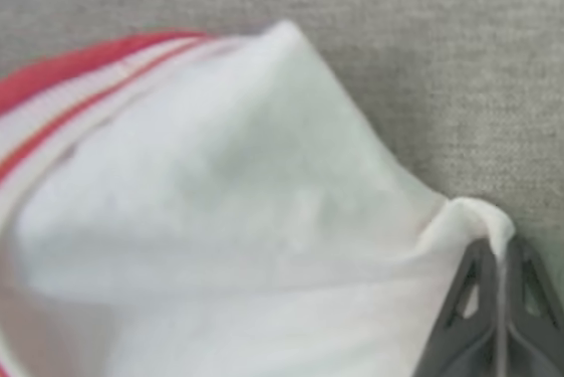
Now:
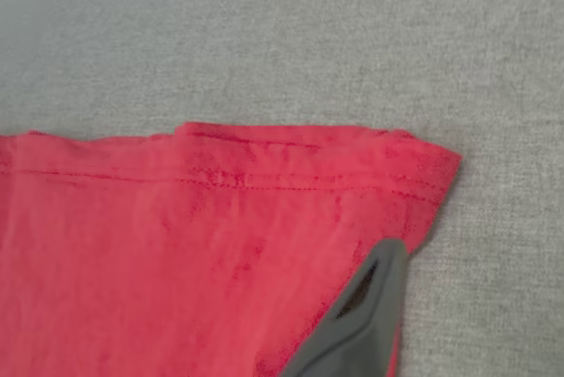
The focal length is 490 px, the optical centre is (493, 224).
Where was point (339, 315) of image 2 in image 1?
on the gripper
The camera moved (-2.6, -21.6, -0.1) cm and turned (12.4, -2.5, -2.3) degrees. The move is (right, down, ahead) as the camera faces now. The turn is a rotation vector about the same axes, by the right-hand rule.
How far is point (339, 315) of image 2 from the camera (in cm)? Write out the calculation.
Match in image 1: it moves with the camera, so can't triangulate
Depth by eye ~ 8.4 cm
